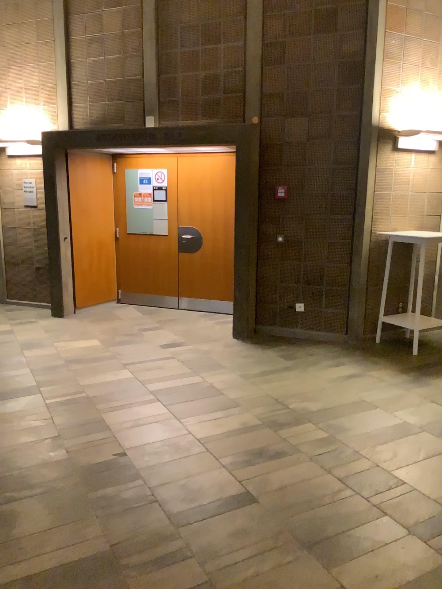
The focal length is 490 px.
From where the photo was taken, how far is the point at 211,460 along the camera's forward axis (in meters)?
2.84

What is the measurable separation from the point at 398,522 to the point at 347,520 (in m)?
0.24

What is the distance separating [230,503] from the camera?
2436 millimetres

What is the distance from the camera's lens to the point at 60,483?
2588mm

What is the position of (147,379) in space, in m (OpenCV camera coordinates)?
(-0.61, 0.76, 4.08)

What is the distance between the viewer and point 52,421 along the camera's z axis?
3309 mm

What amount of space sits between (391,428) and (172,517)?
1686mm

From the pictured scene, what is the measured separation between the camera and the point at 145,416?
11.1 ft

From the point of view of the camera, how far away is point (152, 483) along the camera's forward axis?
260 cm

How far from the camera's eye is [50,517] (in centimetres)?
232

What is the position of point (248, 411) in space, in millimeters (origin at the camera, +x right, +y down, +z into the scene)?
(205, 888, 3502)

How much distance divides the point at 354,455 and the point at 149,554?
1.39m

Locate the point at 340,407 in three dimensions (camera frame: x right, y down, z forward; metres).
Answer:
(0.89, 0.88, 3.60)

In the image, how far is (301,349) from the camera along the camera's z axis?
16.2 ft

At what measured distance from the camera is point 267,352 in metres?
4.87

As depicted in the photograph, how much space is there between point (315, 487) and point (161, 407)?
1347 millimetres
